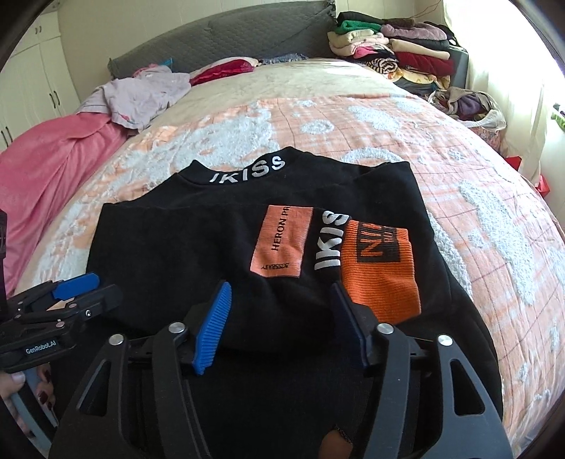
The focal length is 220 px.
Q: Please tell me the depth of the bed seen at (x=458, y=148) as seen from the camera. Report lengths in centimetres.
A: 27
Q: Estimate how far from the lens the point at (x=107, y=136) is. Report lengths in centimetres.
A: 51
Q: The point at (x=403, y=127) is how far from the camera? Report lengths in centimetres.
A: 33
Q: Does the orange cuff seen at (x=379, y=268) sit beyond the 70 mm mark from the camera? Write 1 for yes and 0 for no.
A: 1
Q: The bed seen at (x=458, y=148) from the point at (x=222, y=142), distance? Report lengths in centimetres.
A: 43
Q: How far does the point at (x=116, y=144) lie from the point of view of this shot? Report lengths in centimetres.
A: 55
